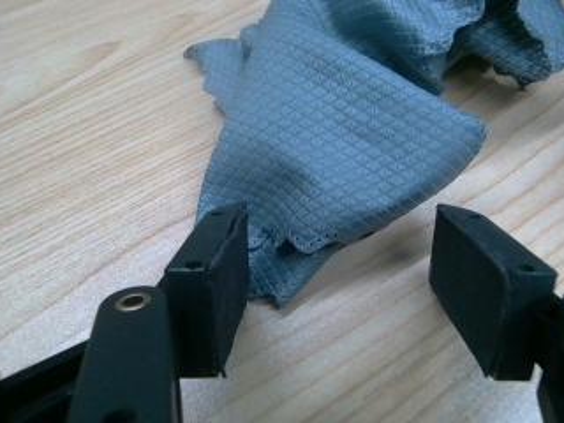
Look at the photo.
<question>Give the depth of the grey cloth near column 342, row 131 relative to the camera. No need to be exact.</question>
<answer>3 in.</answer>
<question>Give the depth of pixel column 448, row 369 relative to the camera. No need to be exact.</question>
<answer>4 in.</answer>
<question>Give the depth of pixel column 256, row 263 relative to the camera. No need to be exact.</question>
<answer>4 in.</answer>
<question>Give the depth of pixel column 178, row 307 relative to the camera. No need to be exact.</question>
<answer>3 in.</answer>
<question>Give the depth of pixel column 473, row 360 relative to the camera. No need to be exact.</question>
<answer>4 in.</answer>
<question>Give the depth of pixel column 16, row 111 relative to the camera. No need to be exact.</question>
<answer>6 in.</answer>
